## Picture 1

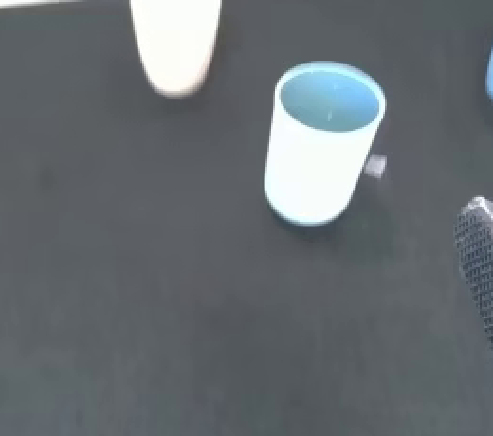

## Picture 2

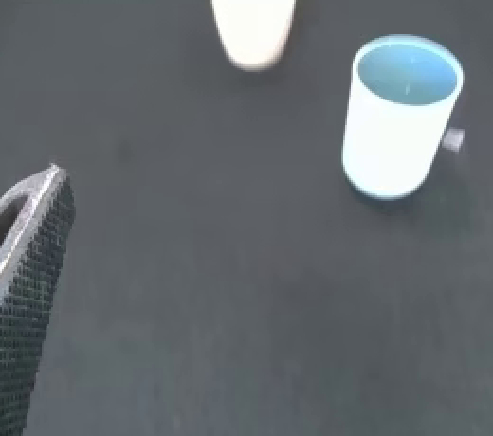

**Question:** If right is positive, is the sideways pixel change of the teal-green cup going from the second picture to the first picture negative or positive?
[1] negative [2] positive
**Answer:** [1] negative

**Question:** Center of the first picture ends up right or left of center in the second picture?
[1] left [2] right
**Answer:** [2] right

